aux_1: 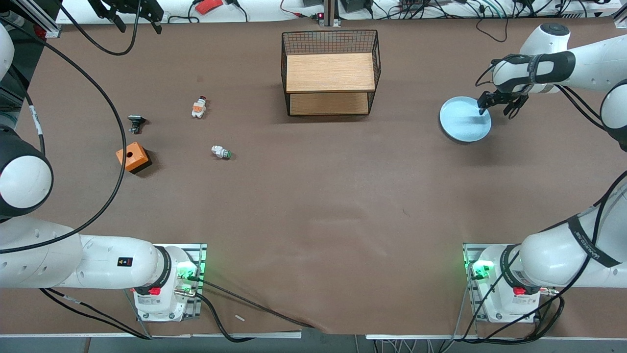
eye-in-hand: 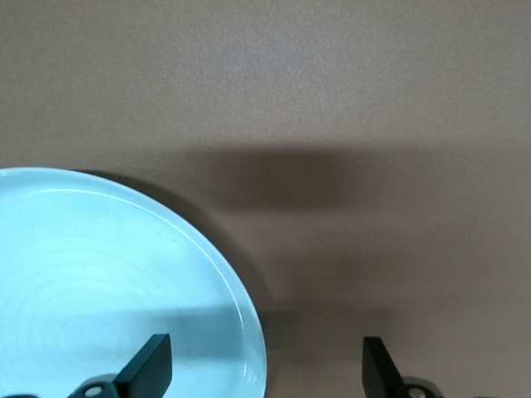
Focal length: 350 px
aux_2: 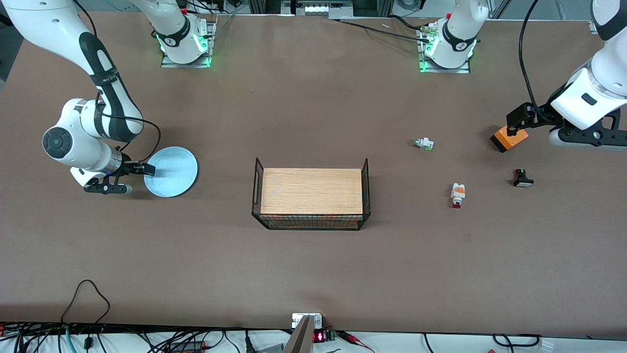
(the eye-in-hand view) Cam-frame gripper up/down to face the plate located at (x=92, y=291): up
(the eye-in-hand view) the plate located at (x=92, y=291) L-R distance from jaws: left 88 mm
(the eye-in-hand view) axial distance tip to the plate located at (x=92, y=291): 11 mm
